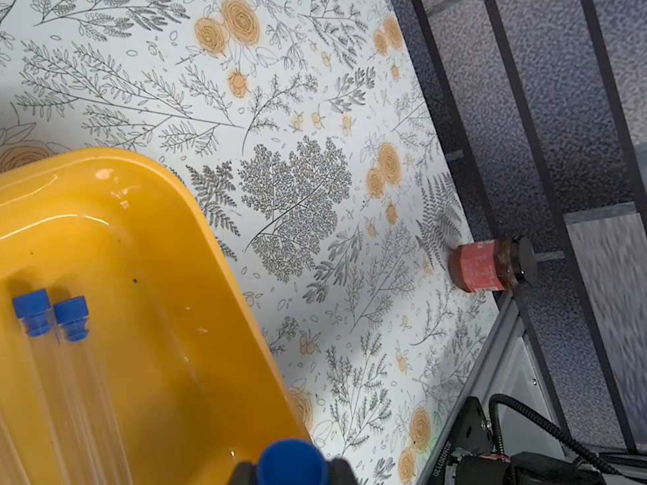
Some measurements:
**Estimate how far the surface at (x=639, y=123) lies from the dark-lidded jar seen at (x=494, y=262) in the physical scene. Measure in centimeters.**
Looks like 22.4 centimeters.

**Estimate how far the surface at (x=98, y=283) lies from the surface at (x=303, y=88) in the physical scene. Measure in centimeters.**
Looks like 25.4 centimeters.

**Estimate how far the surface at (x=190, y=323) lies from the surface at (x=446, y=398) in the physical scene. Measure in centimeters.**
Looks like 35.0 centimeters.

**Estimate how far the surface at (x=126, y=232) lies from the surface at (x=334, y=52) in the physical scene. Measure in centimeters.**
Looks like 29.8 centimeters.

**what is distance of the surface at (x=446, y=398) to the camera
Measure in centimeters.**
51.4 centimeters from the camera.

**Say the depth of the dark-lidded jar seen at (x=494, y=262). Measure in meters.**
The depth is 0.524 meters.

